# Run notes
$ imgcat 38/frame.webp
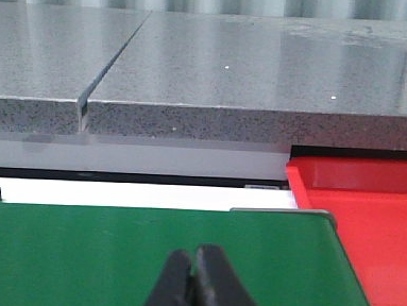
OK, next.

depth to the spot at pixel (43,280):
307 millimetres
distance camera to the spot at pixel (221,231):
364 millimetres
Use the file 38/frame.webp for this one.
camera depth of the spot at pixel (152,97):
548 millimetres
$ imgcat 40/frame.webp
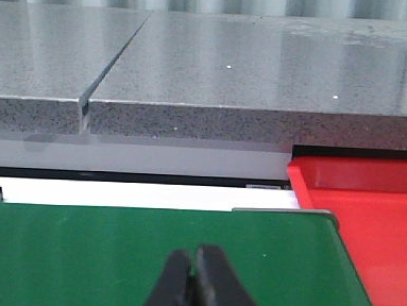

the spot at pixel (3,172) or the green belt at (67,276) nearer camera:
the green belt at (67,276)
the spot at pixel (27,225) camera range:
358 millimetres
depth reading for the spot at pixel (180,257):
106 millimetres
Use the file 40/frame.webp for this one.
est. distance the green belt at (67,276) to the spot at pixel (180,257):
224 millimetres
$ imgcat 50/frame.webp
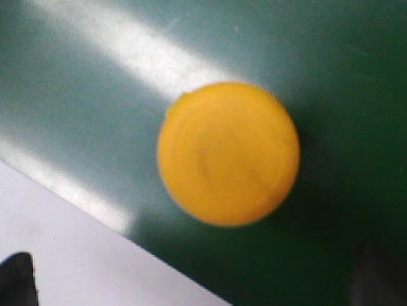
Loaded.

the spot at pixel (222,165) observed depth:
155 millimetres
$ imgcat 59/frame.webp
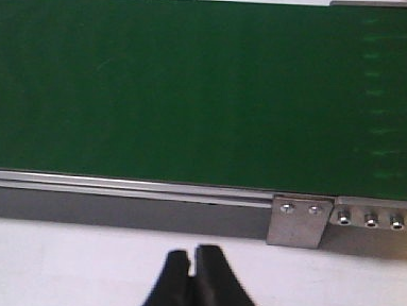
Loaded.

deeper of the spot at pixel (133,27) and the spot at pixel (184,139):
the spot at pixel (133,27)
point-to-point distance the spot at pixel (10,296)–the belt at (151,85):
164 millimetres
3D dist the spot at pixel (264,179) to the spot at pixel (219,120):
48 millimetres
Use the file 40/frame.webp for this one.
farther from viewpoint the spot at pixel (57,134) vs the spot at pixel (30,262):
the spot at pixel (57,134)
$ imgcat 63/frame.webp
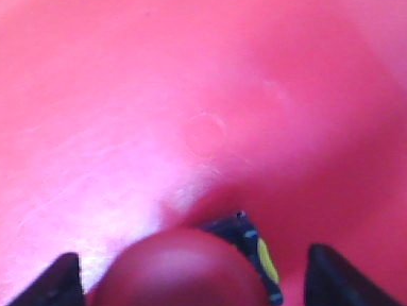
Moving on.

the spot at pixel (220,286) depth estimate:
106 millimetres
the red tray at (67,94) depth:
192 millimetres
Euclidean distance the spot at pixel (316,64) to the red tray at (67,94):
90 millimetres
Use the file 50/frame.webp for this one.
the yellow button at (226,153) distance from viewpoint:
155 millimetres
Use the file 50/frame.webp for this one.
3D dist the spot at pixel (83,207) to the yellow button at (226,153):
88 millimetres
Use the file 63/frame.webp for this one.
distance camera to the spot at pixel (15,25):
195 millimetres
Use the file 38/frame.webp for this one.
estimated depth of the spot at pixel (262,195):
560 millimetres
